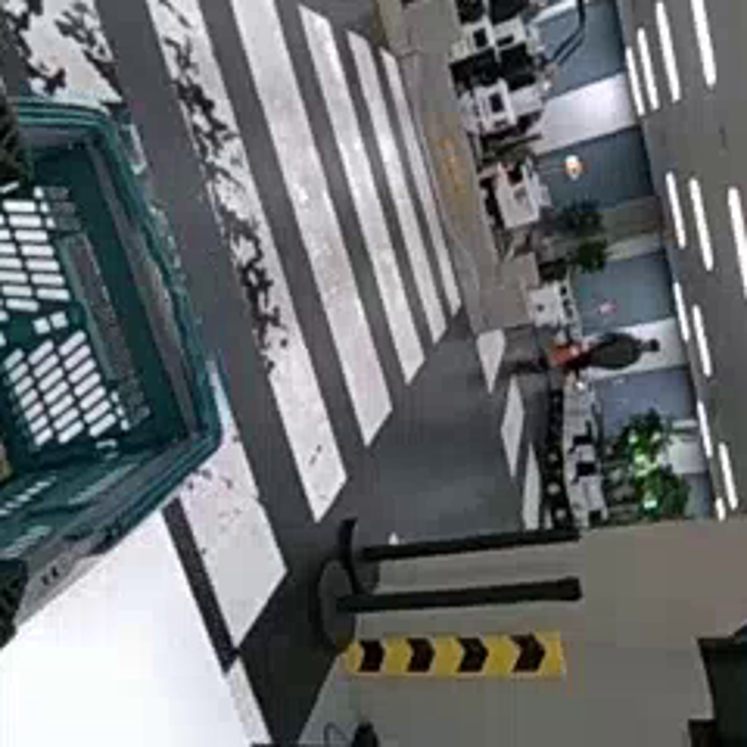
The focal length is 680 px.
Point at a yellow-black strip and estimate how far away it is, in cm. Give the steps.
Pixel: (524, 658)
Edges: (343, 655), (561, 655)
Size in the image = 561 - 343 = 218 px
True size ≈ 77.1 cm
Depth = focal length * true size / size in the image = 680 * 77.1 / 218 = 240.5 cm
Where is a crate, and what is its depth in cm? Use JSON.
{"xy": [63, 278], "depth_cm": 40.7}
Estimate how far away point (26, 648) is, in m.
0.438
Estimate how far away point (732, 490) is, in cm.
999.6
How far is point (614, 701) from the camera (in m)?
2.165
